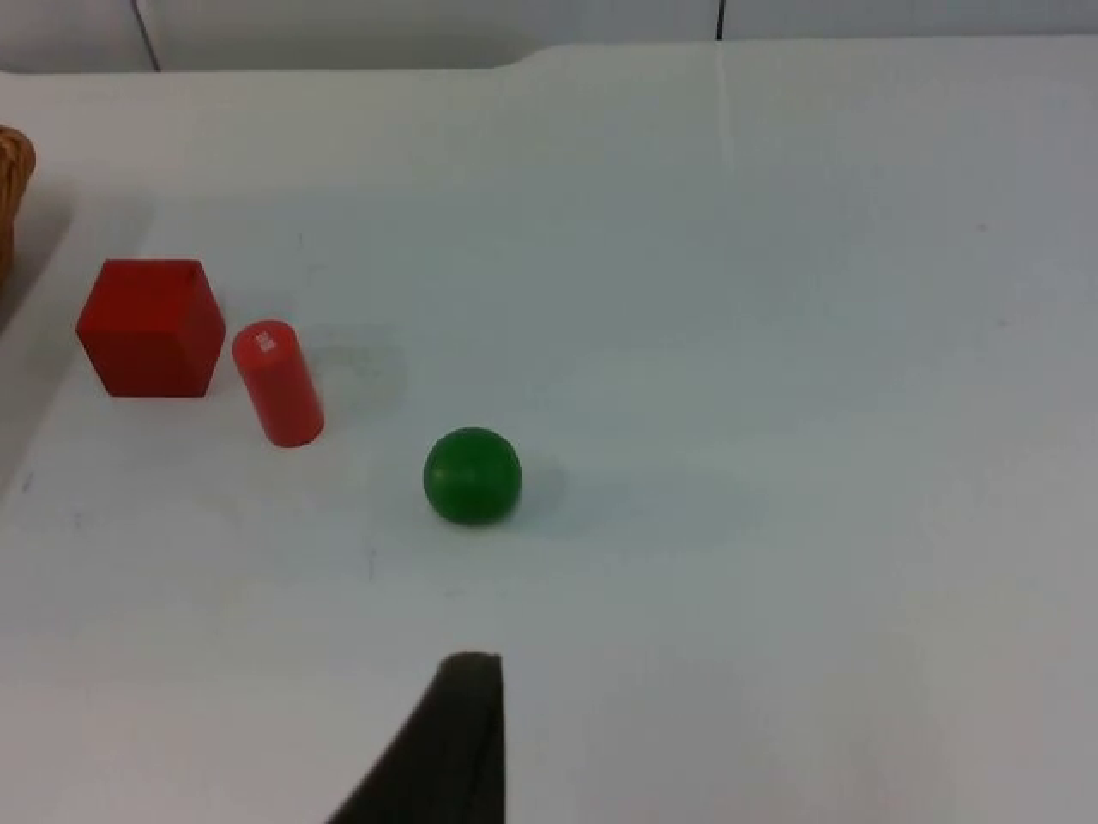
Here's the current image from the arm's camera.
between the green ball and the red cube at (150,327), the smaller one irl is the green ball.
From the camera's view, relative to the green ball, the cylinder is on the left.
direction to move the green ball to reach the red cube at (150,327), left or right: left
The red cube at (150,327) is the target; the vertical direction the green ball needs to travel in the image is up.
